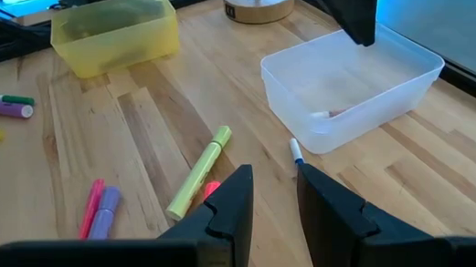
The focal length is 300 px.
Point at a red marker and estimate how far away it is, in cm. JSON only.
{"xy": [99, 184], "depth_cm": 31.6}
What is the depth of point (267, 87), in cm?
36.5
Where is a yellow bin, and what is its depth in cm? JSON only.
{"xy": [114, 33], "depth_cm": 43.5}
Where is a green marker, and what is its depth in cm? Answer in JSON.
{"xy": [180, 205], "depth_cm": 28.6}
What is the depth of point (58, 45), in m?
0.418
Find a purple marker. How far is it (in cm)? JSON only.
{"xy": [17, 110], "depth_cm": 40.3}
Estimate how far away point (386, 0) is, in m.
2.541
